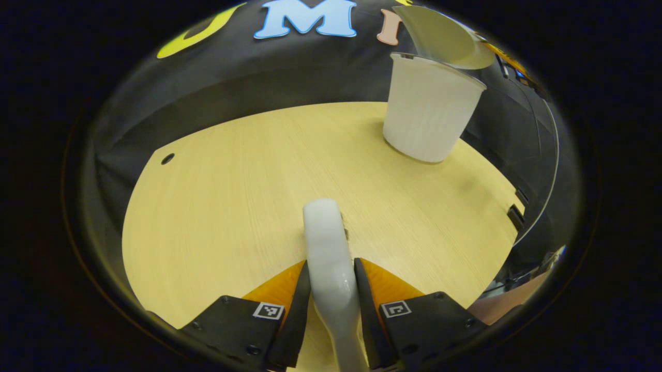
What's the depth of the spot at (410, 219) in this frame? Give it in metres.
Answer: 0.212 meters
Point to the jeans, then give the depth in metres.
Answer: I can't see the jeans here.
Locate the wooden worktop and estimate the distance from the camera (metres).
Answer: (232, 196), 0.235 meters
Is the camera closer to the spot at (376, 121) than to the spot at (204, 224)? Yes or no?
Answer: no
